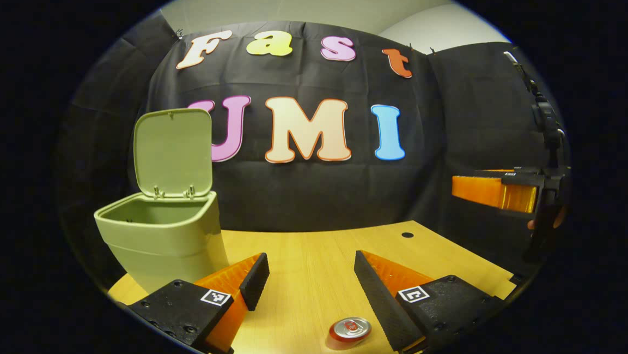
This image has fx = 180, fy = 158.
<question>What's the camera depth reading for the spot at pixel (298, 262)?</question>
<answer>466 millimetres</answer>
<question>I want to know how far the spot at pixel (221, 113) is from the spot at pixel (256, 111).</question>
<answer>152 millimetres</answer>
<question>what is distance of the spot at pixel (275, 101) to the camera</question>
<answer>635 millimetres</answer>
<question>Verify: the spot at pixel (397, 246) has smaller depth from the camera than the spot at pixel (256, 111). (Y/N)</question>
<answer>Y</answer>
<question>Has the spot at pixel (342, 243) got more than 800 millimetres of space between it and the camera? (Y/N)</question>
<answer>N</answer>
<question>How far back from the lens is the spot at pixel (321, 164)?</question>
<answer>697 millimetres</answer>
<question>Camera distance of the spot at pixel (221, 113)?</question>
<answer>608 millimetres</answer>
